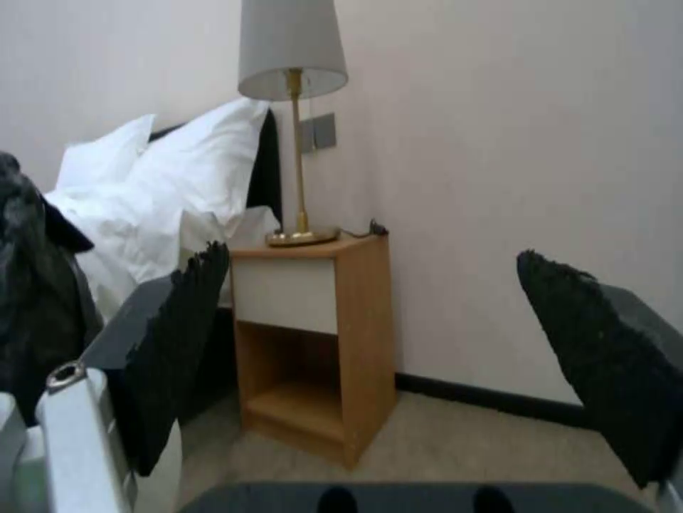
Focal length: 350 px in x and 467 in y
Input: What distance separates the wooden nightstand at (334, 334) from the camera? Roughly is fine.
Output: 89 cm
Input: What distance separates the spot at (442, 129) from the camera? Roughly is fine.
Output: 109 cm
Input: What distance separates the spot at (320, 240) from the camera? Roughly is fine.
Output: 99 cm
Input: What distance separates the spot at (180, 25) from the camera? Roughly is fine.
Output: 160 cm
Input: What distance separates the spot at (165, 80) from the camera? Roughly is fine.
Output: 169 cm
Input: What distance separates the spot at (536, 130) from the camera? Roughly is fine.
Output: 95 cm
